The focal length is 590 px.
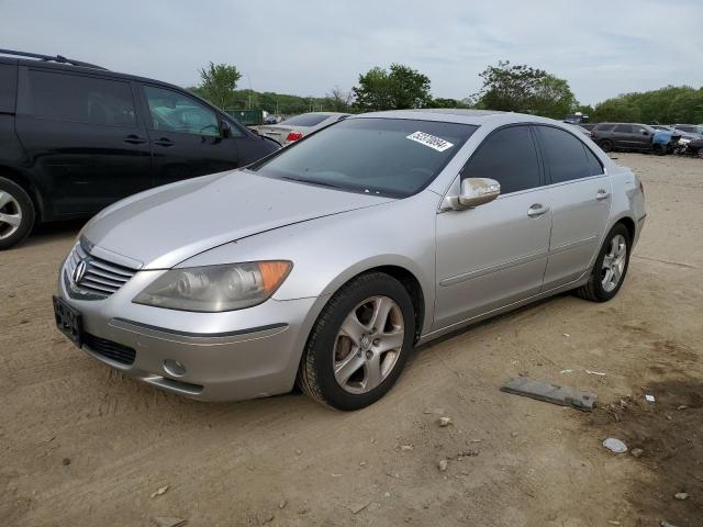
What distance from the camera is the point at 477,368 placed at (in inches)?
138

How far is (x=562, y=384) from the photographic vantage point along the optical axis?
3.40m

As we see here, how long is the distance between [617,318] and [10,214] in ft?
17.4

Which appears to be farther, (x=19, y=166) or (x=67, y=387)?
(x=19, y=166)

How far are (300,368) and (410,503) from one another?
0.76m

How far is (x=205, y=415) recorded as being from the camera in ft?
9.47

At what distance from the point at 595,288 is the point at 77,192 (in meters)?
4.74

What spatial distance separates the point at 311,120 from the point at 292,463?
10.9 metres

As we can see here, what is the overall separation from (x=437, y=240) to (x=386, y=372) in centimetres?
74

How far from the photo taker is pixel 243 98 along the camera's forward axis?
60.4 metres

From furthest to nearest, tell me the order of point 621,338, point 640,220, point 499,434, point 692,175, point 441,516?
1. point 692,175
2. point 640,220
3. point 621,338
4. point 499,434
5. point 441,516

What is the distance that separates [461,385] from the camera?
3.29 metres

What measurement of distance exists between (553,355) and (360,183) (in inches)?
65.6

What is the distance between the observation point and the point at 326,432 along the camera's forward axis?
9.14 feet

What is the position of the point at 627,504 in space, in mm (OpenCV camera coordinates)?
(1110, 969, 2387)

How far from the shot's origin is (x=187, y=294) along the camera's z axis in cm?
246

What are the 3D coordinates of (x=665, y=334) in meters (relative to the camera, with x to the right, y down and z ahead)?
(2.25, 0.51, 4.26)

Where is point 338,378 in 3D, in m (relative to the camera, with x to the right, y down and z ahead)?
(-0.06, 0.54, 2.80)

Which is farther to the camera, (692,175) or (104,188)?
(692,175)

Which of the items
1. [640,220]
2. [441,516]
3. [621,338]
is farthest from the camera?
[640,220]

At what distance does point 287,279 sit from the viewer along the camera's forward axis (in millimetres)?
2518

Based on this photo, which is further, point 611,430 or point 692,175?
point 692,175

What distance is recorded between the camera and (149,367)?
2502 millimetres
